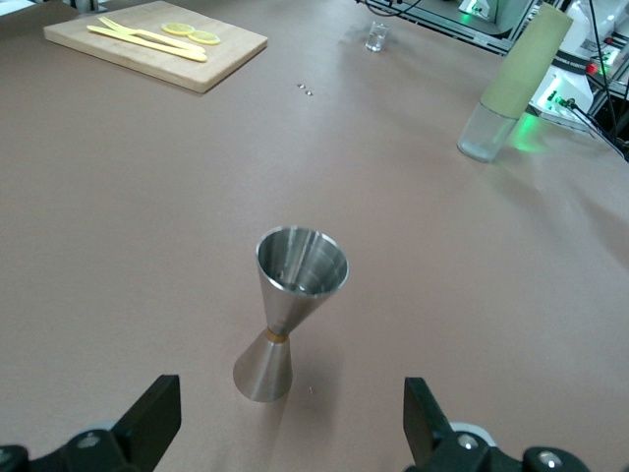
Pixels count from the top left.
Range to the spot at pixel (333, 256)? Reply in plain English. Looking through the camera, the spot at pixel (333, 256) is about 0.203 metres away.
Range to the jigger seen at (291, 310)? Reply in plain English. Looking through the camera, the jigger seen at (291, 310) is about 0.186 metres away.
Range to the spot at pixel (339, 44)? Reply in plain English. Looking through the camera, the spot at pixel (339, 44) is about 0.989 metres away.
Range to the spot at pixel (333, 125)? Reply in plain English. Looking through the camera, the spot at pixel (333, 125) is about 0.602 metres away.
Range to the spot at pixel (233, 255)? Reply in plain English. Looking through the camera, the spot at pixel (233, 255) is about 0.339 metres away.
